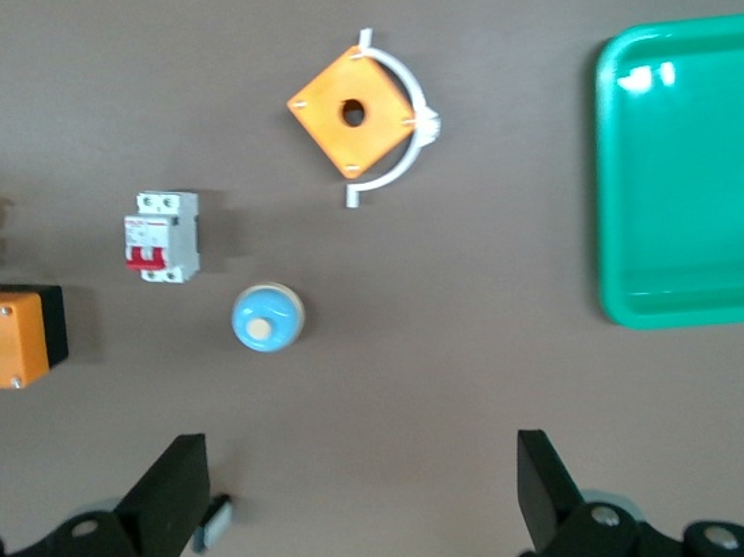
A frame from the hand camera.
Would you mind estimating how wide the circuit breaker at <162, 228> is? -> About 0.062 m across.
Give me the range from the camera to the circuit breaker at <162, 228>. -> Roughly 0.432 m.
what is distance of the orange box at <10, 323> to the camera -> Its depth is about 0.453 m.
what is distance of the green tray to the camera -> The depth is 0.462 m.
